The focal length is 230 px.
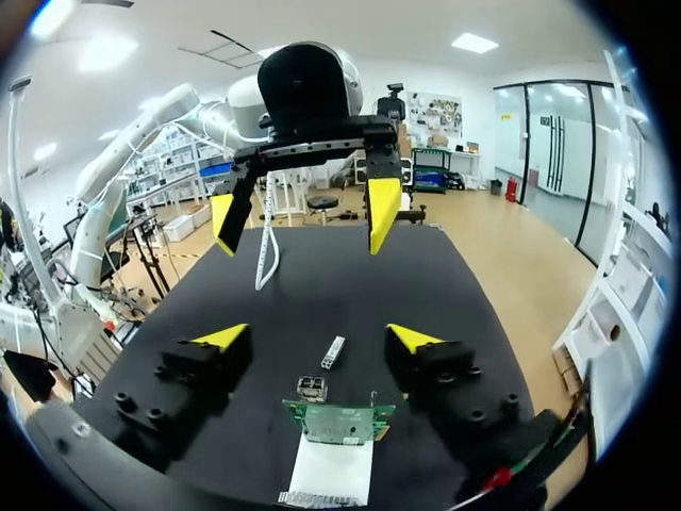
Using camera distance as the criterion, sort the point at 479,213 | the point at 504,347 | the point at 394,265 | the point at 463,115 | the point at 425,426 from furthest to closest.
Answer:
the point at 463,115 → the point at 479,213 → the point at 394,265 → the point at 504,347 → the point at 425,426

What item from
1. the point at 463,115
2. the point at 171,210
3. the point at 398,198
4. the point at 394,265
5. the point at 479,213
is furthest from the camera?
the point at 171,210

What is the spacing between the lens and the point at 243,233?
66.6 cm

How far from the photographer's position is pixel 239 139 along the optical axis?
0.350 m

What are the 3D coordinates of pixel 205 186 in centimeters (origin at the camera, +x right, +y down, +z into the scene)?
(-255.4, -129.9, 422.9)

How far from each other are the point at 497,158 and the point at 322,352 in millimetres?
5146

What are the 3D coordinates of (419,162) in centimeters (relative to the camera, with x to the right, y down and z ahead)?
(169.5, -152.0, 356.7)

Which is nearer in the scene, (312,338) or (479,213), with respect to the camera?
(312,338)

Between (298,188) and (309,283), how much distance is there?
8.433 ft

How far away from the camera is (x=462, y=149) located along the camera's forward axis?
11.386 ft

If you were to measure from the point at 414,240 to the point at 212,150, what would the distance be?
4.514 metres

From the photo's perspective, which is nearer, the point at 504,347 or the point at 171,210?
the point at 504,347

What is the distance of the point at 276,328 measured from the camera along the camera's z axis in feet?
1.119

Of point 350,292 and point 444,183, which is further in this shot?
point 444,183

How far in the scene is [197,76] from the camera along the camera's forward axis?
8.845 feet

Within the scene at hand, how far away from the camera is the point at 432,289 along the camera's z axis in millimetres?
389

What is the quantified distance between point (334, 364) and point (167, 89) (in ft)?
16.591

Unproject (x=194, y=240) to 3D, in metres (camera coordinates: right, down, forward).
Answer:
(-1.659, -0.092, 2.516)

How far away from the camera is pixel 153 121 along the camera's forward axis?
410 mm

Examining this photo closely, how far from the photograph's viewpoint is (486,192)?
11.194 feet

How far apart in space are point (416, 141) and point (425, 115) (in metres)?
0.549

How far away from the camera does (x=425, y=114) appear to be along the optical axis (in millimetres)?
3313

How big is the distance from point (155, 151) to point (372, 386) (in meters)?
5.931
